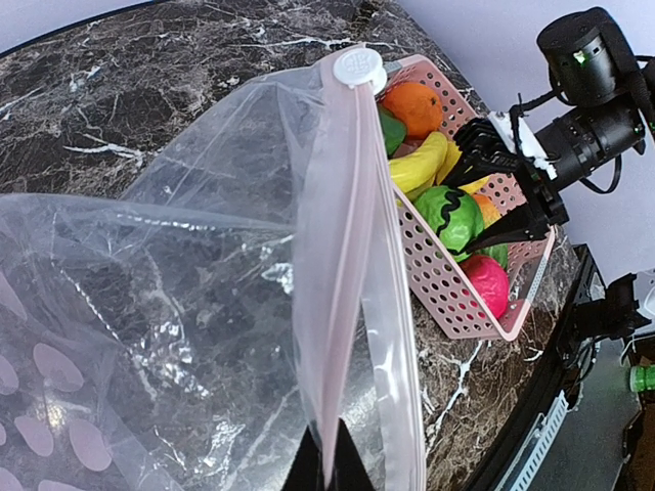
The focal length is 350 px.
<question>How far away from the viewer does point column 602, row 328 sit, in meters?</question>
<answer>0.427 metres.</answer>
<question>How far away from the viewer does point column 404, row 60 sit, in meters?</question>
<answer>0.361 metres.</answer>
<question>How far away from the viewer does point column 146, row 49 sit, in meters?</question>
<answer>0.320 metres.</answer>
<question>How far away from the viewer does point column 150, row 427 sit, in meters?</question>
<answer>0.226 metres.</answer>
